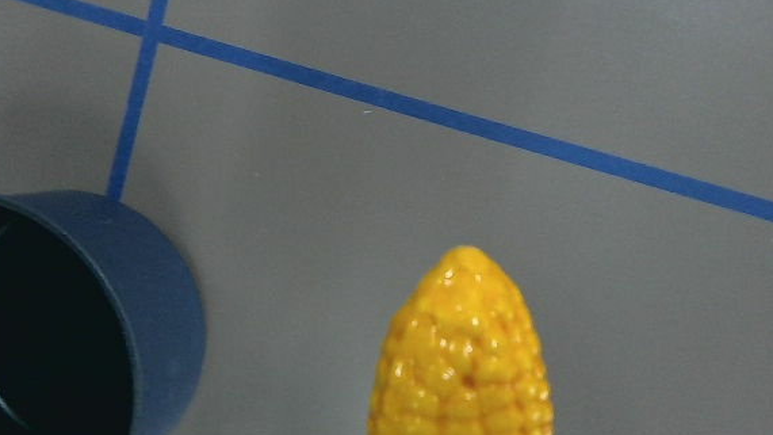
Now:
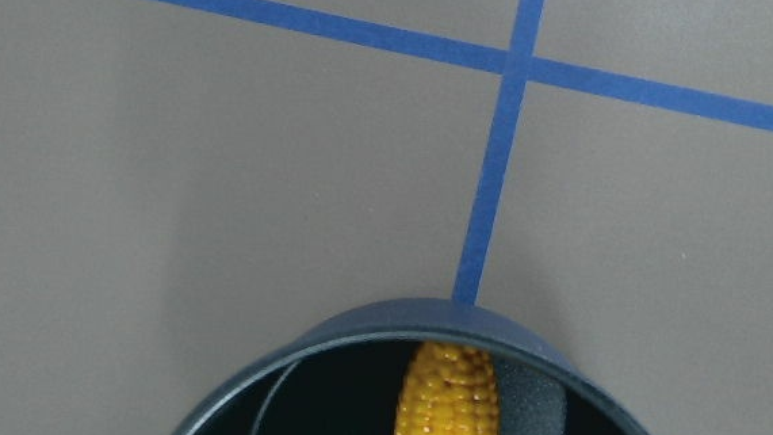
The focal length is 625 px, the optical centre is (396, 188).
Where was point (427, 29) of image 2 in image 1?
[93, 1]
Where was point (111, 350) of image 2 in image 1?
out of view
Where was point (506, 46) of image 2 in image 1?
[144, 16]
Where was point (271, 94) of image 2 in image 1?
out of view
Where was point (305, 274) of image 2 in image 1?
[12, 171]
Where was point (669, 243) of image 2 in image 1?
[248, 164]
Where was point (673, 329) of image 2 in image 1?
[249, 225]
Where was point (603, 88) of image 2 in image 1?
[208, 50]
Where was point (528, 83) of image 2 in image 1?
[160, 44]
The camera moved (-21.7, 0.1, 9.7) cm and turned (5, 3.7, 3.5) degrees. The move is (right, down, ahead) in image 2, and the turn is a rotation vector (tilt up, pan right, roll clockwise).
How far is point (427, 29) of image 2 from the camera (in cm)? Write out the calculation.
Same point in image 1: (93, 1)
Lens distortion: small
With the camera's turn undone = (93, 1) rotated by (-5, -3.7, -3.5) degrees = (39, 74)
Shift in x = 39 - 427 = -388 px
Pixels from centre = 39 - 396 = -357 px
Depth = (focal length × move right - pixels from centre × move ahead) / shift = (625 × (-21.7) - (-357) × 9.7) / (-388) = (-13562.5 - (-3462.9)) / (-388) = -10099.6 / (-388) = 26.0 cm
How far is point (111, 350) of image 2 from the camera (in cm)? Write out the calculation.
Same point in image 1: out of view, so can't triangulate
Estimated depth ≈ 26.8 cm
